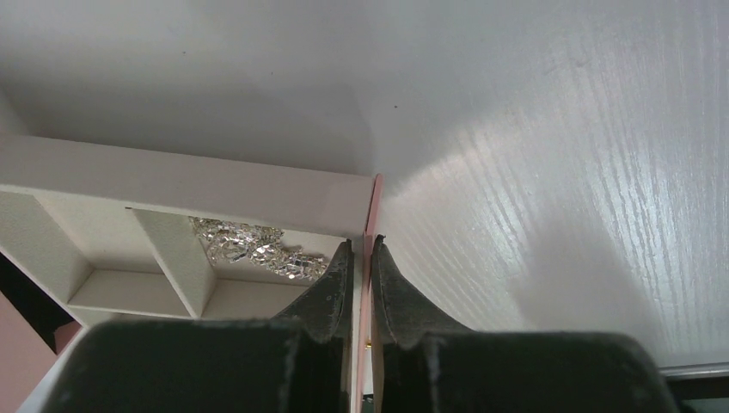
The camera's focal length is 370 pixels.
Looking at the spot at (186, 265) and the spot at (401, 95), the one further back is the spot at (186, 265).
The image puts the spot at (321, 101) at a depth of 135 millimeters.
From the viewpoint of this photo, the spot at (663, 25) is 102 millimeters away.
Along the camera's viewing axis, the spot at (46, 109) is 159 millimeters out.
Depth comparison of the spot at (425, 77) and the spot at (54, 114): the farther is the spot at (54, 114).
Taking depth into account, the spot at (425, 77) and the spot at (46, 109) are 162 millimeters apart.
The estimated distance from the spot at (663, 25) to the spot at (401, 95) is 76 millimeters.
